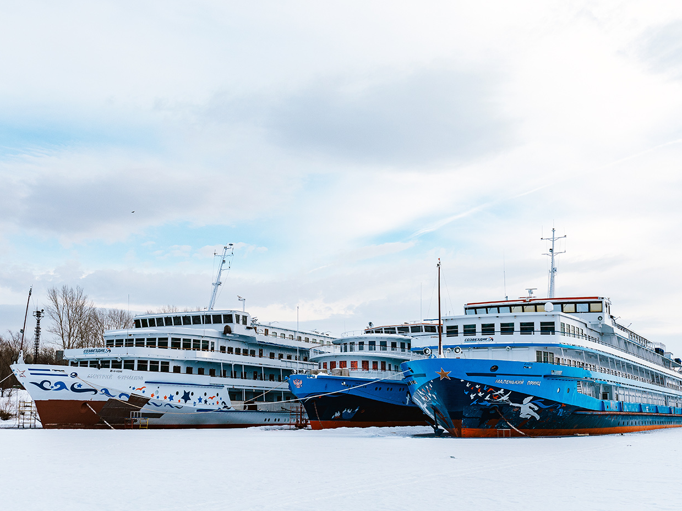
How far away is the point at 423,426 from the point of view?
50.9m

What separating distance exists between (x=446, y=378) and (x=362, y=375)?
13.6 metres

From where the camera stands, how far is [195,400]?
1825 inches

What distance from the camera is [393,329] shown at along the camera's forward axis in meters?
58.8

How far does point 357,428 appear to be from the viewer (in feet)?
146

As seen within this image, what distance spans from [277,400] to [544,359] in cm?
2569

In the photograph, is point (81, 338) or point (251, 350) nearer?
point (251, 350)

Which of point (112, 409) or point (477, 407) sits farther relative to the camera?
point (112, 409)

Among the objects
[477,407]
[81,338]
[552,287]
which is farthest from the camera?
[81,338]

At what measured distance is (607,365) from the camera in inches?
1719

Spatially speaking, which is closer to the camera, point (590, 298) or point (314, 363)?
point (590, 298)

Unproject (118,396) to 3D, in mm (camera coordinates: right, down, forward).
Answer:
(-14319, 9072, 42720)

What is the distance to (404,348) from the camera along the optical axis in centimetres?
5216

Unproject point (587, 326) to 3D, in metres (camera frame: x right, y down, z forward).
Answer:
(15.63, 4.50, 41.89)

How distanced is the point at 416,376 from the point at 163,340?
21.4m

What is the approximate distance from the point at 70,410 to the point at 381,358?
21.3 m

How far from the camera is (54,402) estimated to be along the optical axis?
41.2 metres

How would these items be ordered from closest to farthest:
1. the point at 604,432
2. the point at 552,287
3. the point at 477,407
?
1. the point at 477,407
2. the point at 604,432
3. the point at 552,287

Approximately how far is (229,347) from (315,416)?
32.7 feet

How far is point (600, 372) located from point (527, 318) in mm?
7876

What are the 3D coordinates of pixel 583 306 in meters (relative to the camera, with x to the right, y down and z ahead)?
(16.30, 3.44, 44.49)

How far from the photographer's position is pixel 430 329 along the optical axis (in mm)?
49280

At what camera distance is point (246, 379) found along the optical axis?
5197cm
